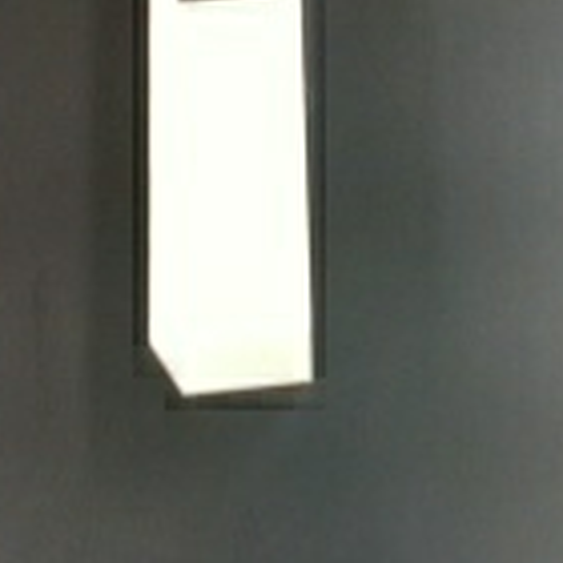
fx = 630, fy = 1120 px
Input: Tell me the distance from the camera to point <404, 42>. Tell me briefly.
Output: From the lens, point <404, 42> is about 6.4 inches away.
Input: Is point <110, 10> farther from the camera than point <371, 504>, or is it the other way around? Use a full sentence.
Output: Between point <110, 10> and point <371, 504>, the one lying at greater depth is point <110, 10>.
Input: How far away does point <46, 552> sit from the point where this was shot? Tell me briefly.
Output: The distance between the lens and point <46, 552> is 5.8 inches.
Input: Could you estimate how far point <203, 166> is from the camera? Tell me briefly.
Output: Looking through the camera, point <203, 166> is about 5.0 inches away.
Input: For this image, determine the depth of point <162, 239>. Use a full sentence.
Output: The estimated depth of point <162, 239> from the camera is 4.9 inches.
Input: Estimate the distance between the camera and point <158, 560>. Tell me briefly.
Output: Point <158, 560> is at a depth of 5.7 inches.
Input: How far apart are point <404, 42> and point <46, 552> in real space, point to point? Tell me briefly.
Output: The straight-line distance between point <404, 42> and point <46, 552> is 4.3 inches.
Input: What's the 3D distance point <203, 166> to point <371, 504>? Tell me briefly.
Output: Straight-line distance, point <203, 166> to point <371, 504>: 2.3 inches.
